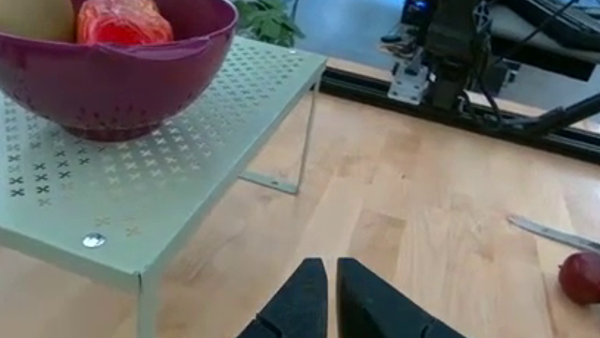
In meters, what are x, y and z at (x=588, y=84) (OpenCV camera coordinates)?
(0.655, -0.191, 1.108)

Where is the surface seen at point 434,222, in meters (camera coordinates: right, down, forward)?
(0.146, 0.059, 0.523)

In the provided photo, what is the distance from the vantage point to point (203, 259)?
41.9 centimetres

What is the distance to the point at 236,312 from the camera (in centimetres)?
37.4

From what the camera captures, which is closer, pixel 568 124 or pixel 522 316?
pixel 522 316

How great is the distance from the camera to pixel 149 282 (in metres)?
0.200

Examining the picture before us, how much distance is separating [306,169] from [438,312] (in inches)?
9.29

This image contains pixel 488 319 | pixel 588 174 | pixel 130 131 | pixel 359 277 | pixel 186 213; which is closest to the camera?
pixel 359 277

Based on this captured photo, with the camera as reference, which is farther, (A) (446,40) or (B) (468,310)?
(A) (446,40)

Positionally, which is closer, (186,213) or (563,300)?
(186,213)

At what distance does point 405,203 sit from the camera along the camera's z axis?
0.549m

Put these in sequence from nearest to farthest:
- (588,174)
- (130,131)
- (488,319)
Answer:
(130,131), (488,319), (588,174)

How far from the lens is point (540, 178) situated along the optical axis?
2.133 feet

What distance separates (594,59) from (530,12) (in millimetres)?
214

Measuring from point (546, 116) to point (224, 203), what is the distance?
517 mm

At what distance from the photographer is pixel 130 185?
24.1 centimetres

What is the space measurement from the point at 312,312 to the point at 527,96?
44.90 inches

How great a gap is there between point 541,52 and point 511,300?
808mm

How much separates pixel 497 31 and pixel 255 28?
0.669 meters

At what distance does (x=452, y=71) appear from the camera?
2.406 feet

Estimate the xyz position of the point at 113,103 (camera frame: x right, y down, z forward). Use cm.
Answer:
(-9.1, -3.2, 23.0)

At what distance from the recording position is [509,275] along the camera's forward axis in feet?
1.531

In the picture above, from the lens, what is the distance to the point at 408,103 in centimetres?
76.0
